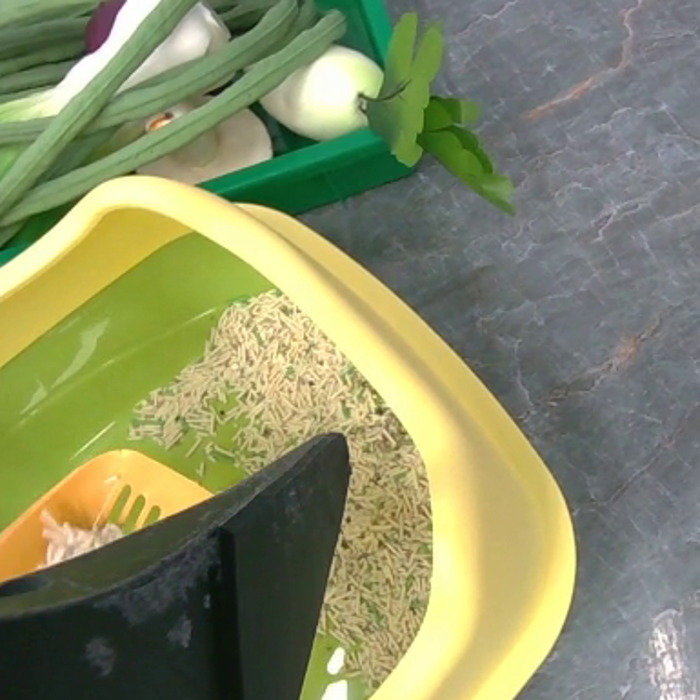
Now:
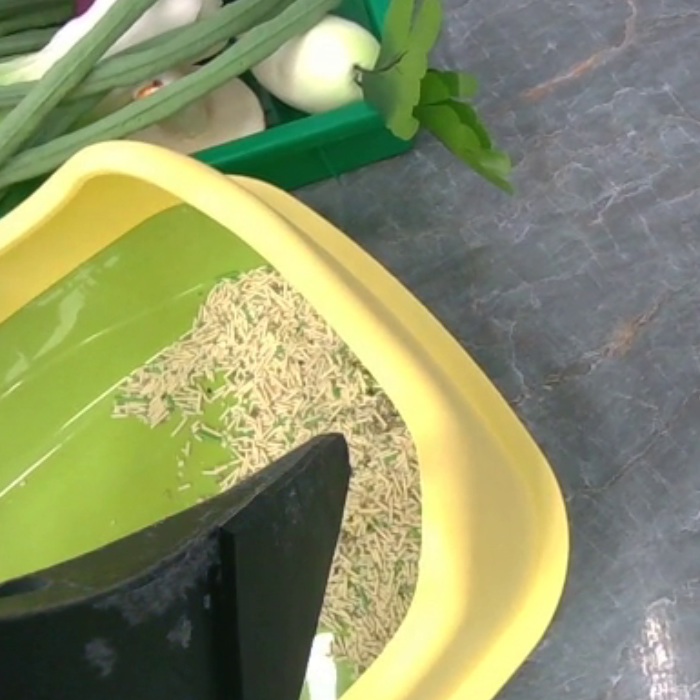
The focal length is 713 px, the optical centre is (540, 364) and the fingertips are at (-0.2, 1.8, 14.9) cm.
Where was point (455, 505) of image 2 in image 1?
[463, 519]
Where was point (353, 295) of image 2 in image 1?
[360, 316]
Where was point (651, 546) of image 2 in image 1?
[657, 558]
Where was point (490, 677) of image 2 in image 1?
[501, 689]
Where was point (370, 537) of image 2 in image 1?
[381, 553]
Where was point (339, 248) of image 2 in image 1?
[345, 271]
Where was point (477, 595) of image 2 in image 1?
[487, 607]
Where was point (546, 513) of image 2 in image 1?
[553, 527]
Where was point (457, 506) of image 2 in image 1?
[465, 519]
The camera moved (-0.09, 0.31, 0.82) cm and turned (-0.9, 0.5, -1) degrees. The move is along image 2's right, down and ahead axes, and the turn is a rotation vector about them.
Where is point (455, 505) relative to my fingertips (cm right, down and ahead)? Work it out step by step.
In image 1: (463, 519)
Lens distortion: small
Corrected for the turn = (463, 519) rotated by (0.9, -0.5, 1) degrees = (454, 506)
Shift in x = 454 - 455 = -1 px, too small to triangulate
Estimated depth ≈ 22.4 cm
Right of the camera = (x - centre x) · depth / focal length = (455 - 540) · 22.4 / 713 = -2.7 cm
Down from the camera = (y - centre y) · depth / focal length = (505 - 364) · 22.4 / 713 = 4.4 cm
From the fingertips = (right, down, depth) - fingertips = (-2.7, 4.4, 22.4) - (-0.2, 1.8, 14.9) = (-2.5, 2.6, 7.5) cm
If I closed now, would that point be between the fingertips? no
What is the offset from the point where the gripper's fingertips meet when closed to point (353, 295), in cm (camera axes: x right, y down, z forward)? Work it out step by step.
In image 1: (360, 316)
Lens distortion: small
Corrected for the turn = (360, 316) rotated by (0.9, -0.5, 1) degrees = (354, 301)
Shift in y = 301 - 295 = 6 px, too small to triangulate
Estimated depth ≈ 25.2 cm
Right of the camera = (x - centre x) · depth / focal length = (353 - 540) · 25.2 / 713 = -6.6 cm
Down from the camera = (y - centre y) · depth / focal length = (295 - 364) · 25.2 / 713 = -2.4 cm
From the fingertips = (right, down, depth) - fingertips = (-6.6, -2.4, 25.2) - (-0.2, 1.8, 14.9) = (-6.4, -4.2, 10.3) cm
If I closed now, would that point be between the fingertips? no
